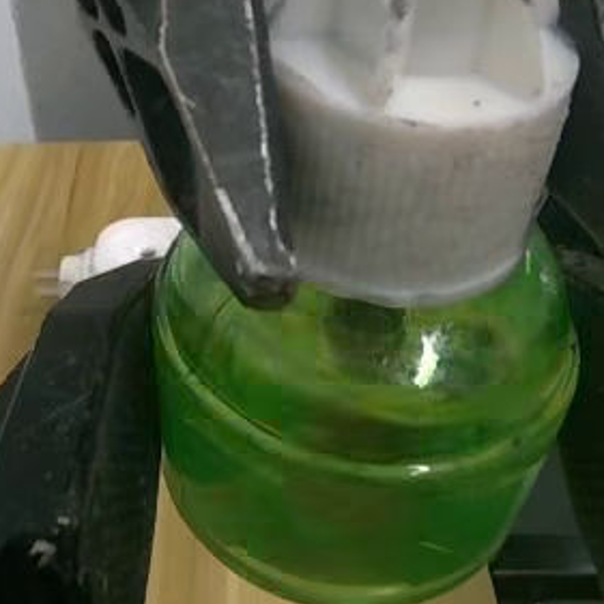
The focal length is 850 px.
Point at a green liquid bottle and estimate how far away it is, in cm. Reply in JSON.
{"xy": [355, 448], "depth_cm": 6.6}
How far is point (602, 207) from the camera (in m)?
0.073
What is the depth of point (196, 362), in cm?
7.2
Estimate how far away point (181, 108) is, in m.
0.065
